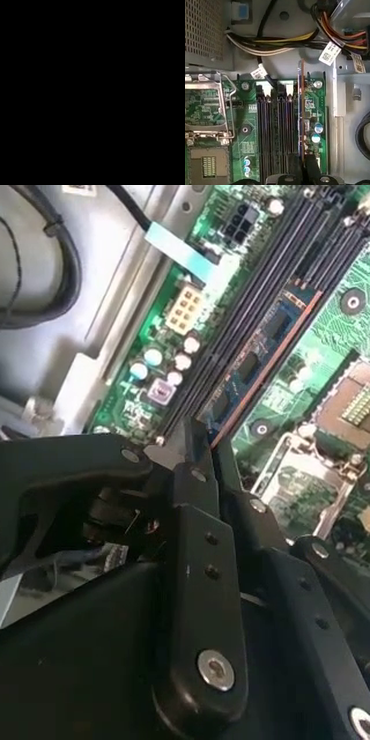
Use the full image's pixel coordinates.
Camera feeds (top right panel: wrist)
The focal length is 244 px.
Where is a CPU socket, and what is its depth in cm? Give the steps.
Location: (208, 166)
Edges: (190, 167), (228, 167)
Span in the image = 228 - 190 = 38 px
Actual span ~ 3.9 cm
Distance = focal length * actual span / span in the image = 244 * 3.9 / 38 = 25.0 cm
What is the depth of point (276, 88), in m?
0.230
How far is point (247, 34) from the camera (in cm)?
24.8
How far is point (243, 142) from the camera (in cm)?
24.2
